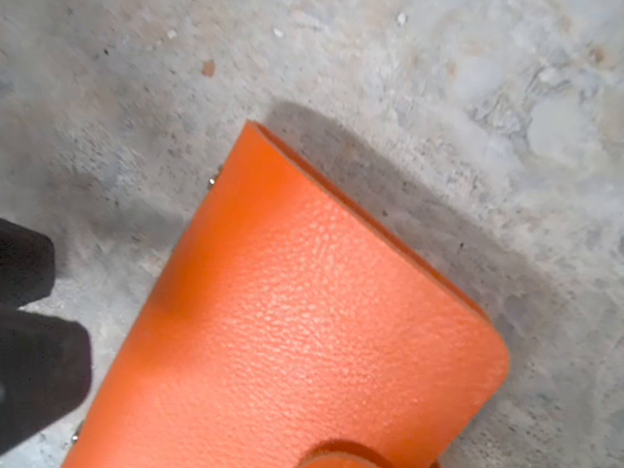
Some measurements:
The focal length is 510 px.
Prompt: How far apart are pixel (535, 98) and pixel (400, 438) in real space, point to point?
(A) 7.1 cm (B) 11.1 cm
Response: A

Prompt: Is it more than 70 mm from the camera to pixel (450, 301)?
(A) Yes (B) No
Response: A

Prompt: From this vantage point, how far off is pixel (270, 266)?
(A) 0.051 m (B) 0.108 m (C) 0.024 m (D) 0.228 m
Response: B

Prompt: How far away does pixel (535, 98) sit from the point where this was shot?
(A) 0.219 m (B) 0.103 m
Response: B

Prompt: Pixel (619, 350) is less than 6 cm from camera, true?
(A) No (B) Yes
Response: A

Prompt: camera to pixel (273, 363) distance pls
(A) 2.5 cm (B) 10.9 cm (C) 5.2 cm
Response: B

